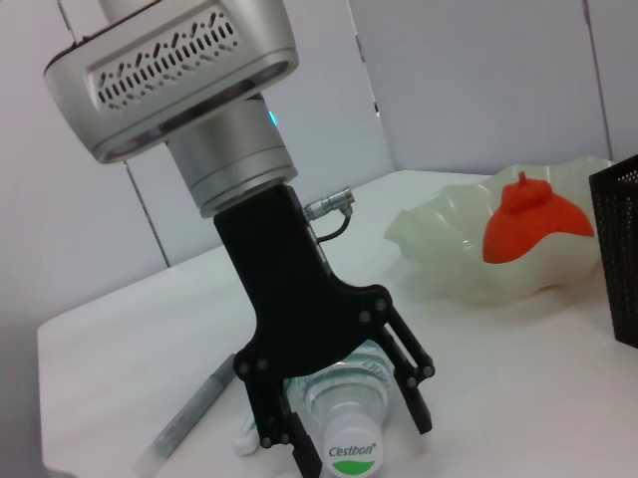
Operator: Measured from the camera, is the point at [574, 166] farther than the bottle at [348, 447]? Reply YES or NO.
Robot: YES.
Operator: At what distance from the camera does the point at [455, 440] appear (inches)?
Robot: 13.3 inches.
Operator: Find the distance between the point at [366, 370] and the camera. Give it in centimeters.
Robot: 34.7 centimeters.
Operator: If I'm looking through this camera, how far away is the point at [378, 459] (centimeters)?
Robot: 31.3 centimeters.
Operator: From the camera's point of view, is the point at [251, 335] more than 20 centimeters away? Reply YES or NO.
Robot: YES.
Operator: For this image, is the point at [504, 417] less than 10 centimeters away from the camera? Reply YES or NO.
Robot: NO.
